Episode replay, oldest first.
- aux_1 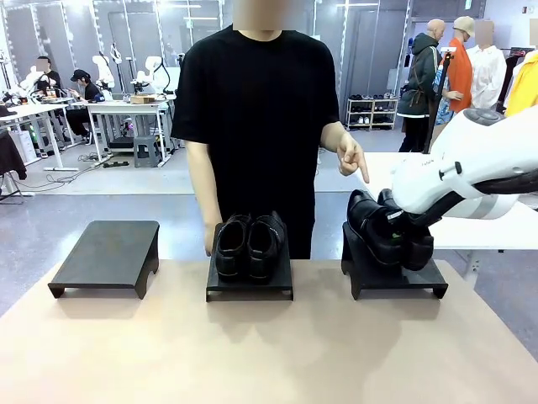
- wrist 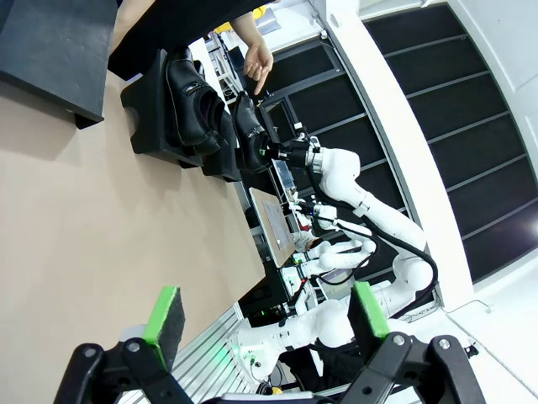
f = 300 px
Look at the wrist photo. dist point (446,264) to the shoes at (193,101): 4.58 meters
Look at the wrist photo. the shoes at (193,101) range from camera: 0.60 meters
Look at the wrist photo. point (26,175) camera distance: 0.29 meters
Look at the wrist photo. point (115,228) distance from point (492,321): 4.60 meters
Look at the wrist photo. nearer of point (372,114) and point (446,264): point (446,264)
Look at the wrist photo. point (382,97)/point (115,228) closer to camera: point (115,228)
